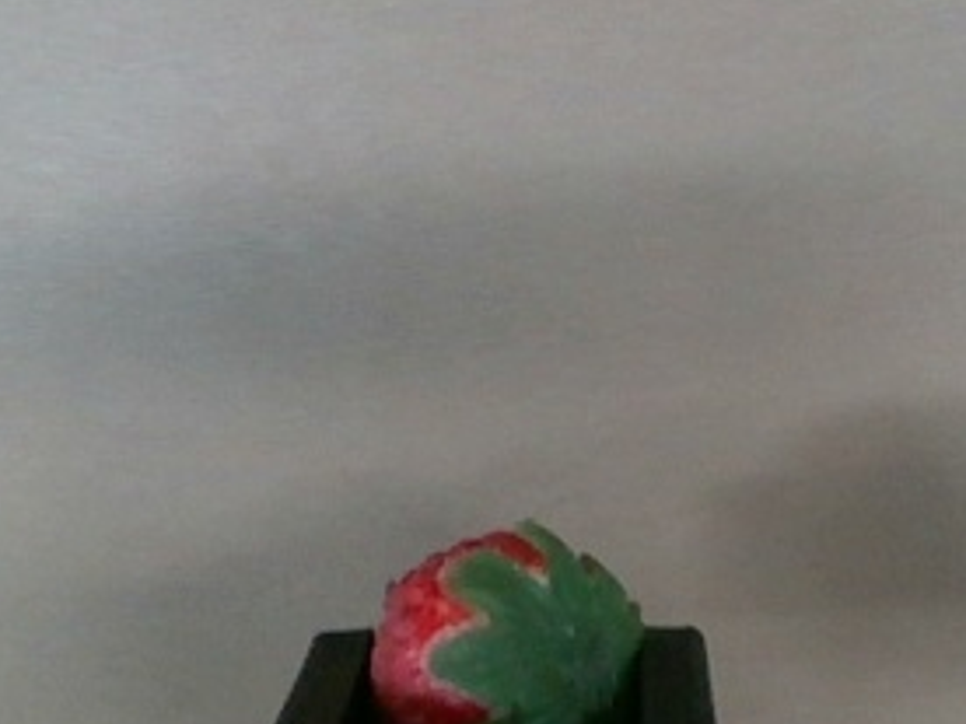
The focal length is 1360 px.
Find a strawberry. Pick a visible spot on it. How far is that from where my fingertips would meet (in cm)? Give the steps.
Where the fingertips would meet: pixel (507, 701), depth ≈ 16.4 cm
Strawberry: pixel (505, 641), depth ≈ 13.6 cm
Ahead = object depth - fingertip depth = 13.6 - 16.4 = -2.8 cm
Right of the fingertips ≈ 0.2 cm
Down from the fingertips ≈ -1.6 cm
Distance = √(ahead² + right² + down²) = √((-2.8)² + 0.2² + (-1.6)²) = 3.2 cm
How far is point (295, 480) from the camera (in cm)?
22.9
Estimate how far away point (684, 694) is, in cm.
14.2
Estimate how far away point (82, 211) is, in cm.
23.2
